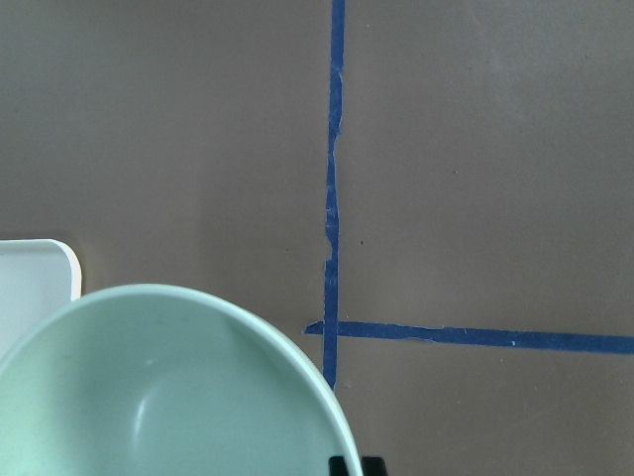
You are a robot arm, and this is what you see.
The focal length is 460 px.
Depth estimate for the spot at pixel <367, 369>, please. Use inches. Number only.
11.9

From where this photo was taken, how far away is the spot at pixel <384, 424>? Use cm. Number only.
29.4

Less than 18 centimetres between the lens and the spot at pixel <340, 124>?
No

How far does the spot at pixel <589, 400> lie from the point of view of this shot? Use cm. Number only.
25.6

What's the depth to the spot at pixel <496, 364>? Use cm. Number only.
27.5

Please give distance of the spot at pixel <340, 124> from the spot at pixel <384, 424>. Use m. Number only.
0.204

